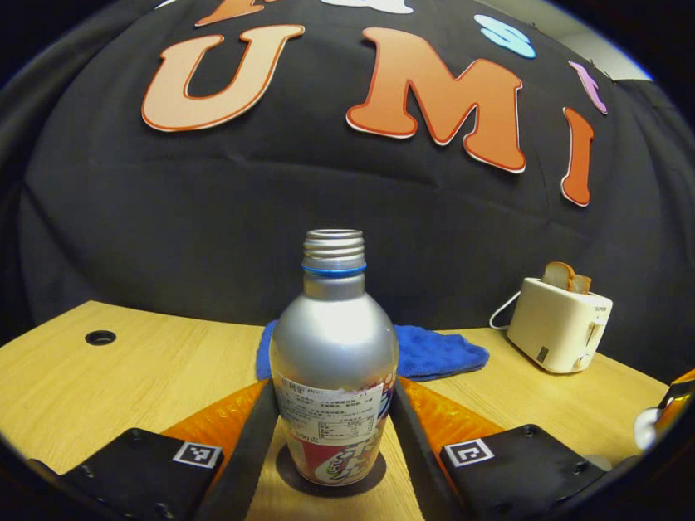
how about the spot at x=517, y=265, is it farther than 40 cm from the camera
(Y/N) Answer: Y.
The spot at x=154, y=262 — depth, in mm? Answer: 358 mm.
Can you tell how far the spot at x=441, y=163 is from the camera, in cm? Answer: 40.2 cm.
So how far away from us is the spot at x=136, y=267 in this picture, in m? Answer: 0.352 m.
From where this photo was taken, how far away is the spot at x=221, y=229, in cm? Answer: 36.8 cm.
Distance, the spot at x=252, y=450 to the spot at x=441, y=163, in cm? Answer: 46.7 cm.
